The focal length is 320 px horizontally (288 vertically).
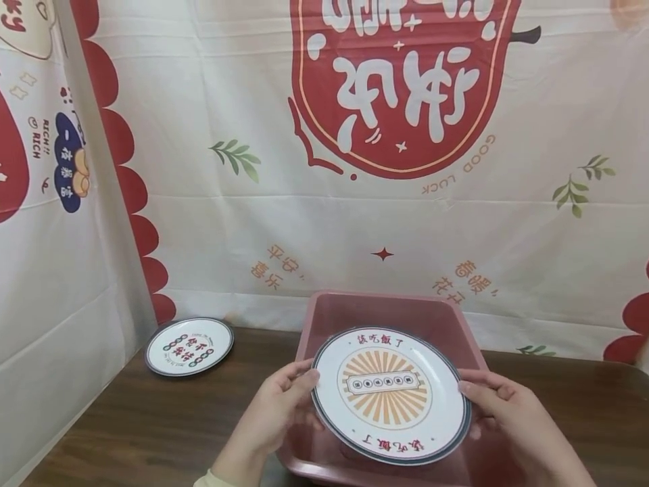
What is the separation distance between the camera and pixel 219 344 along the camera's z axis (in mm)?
682

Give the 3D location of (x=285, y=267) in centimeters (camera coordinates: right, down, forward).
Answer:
(-8.3, 5.6, 67.5)

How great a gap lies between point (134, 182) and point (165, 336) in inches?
14.76

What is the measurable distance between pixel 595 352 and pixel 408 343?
0.486 m

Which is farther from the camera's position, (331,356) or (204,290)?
(204,290)

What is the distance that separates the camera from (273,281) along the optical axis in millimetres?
694

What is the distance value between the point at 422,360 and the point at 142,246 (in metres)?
0.582

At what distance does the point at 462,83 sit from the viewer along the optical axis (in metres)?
0.491

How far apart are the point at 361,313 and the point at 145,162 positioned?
1.770 feet

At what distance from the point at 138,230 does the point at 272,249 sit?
10.93 inches

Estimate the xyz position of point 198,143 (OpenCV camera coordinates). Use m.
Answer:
(-0.223, -0.196, 0.554)

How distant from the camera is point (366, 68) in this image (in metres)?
0.485

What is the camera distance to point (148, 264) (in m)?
0.673

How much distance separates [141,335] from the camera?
0.692 meters

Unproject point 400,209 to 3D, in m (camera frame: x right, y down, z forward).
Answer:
(0.136, -0.068, 0.596)

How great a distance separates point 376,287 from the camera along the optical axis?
688 millimetres

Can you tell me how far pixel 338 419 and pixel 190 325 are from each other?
493mm

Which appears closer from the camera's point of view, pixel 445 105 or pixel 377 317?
pixel 445 105

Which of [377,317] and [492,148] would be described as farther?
[377,317]

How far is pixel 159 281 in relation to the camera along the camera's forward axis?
2.300 feet

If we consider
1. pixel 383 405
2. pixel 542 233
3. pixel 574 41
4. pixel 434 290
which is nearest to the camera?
pixel 383 405

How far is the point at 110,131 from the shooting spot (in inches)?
21.30

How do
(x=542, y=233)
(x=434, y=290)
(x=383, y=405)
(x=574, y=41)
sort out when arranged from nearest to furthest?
1. (x=383, y=405)
2. (x=574, y=41)
3. (x=542, y=233)
4. (x=434, y=290)
